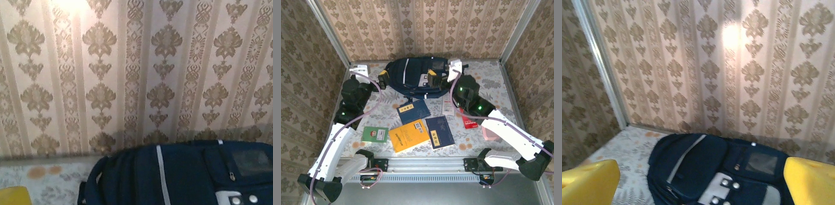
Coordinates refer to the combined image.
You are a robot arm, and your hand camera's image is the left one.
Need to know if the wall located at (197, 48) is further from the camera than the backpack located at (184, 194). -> yes
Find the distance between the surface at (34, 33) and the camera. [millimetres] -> Its depth is about 493 millimetres.
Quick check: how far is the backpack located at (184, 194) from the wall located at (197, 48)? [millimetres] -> That's roughly 311 millimetres.
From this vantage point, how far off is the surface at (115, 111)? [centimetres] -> Roughly 60.5 centimetres.
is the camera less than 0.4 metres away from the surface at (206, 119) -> no
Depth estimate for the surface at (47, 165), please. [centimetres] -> I'd say 60.6 centimetres.
